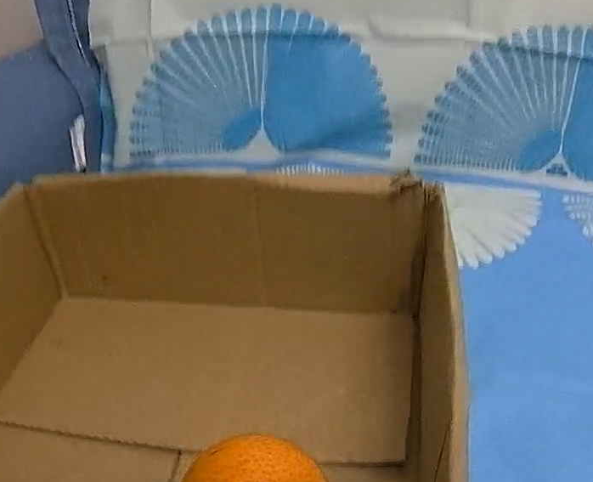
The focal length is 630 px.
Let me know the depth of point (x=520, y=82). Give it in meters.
0.57
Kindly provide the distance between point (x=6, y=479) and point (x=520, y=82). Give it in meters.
0.54
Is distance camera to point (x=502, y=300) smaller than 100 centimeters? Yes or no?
Yes.
